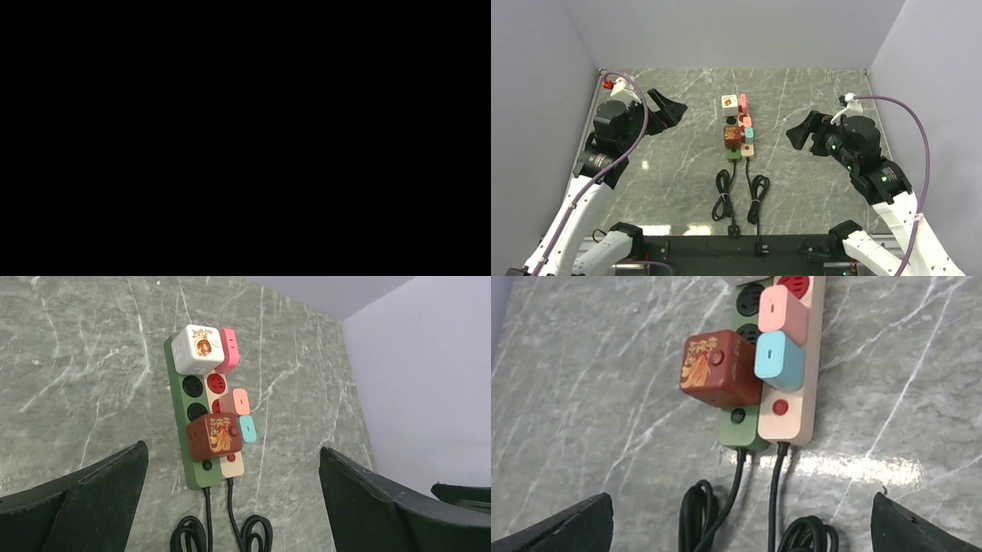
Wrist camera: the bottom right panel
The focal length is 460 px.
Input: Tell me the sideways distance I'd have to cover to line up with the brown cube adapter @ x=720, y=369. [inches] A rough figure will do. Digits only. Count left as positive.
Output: 1
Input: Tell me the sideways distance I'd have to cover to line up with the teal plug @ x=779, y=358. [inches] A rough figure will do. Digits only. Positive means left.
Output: -1
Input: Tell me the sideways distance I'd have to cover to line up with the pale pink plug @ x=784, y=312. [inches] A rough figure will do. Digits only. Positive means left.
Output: -1
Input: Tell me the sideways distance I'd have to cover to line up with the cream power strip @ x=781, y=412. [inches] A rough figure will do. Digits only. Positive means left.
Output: -1
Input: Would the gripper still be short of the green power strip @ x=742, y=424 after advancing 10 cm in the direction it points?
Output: Yes.
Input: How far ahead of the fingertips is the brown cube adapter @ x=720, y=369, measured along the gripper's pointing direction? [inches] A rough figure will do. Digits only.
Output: 9
